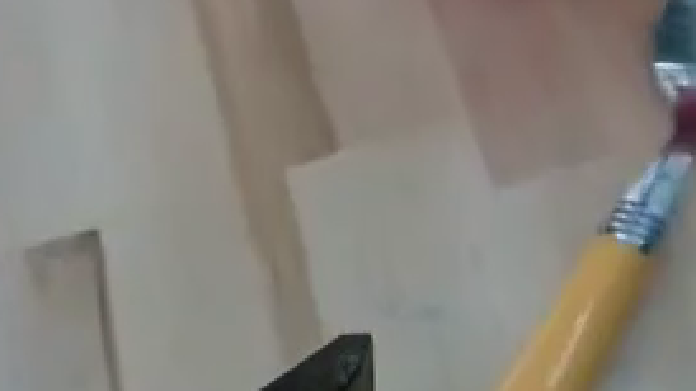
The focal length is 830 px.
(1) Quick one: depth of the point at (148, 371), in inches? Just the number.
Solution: 7.1
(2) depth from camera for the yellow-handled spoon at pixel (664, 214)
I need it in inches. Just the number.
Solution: 6.6
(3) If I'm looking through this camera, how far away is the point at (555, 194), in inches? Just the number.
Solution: 7.0
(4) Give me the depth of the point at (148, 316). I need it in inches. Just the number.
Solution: 7.3
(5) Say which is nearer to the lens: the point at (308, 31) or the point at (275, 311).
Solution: point at (275, 311)
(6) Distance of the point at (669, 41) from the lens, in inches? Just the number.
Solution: 6.8
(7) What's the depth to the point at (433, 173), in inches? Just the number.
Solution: 7.3
